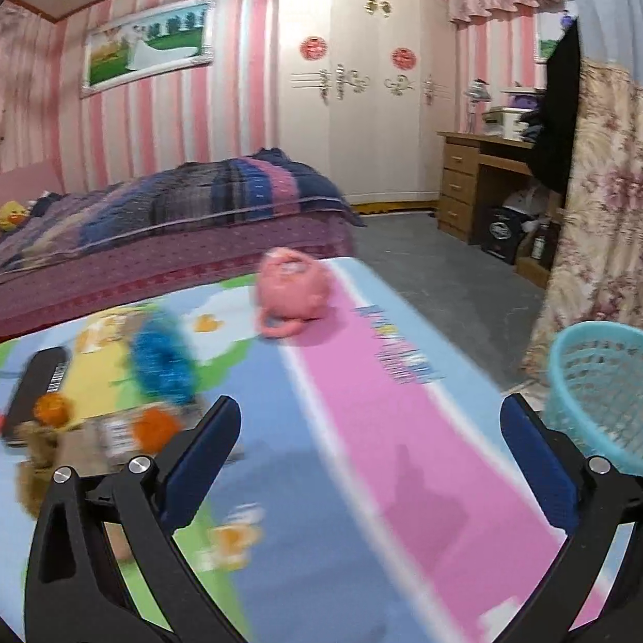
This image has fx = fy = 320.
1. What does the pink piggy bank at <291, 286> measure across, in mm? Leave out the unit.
84
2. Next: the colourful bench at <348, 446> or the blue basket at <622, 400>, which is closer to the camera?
colourful bench
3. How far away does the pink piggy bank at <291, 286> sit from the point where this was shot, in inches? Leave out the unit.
12.9
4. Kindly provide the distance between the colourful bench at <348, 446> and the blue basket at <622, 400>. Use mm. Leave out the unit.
413
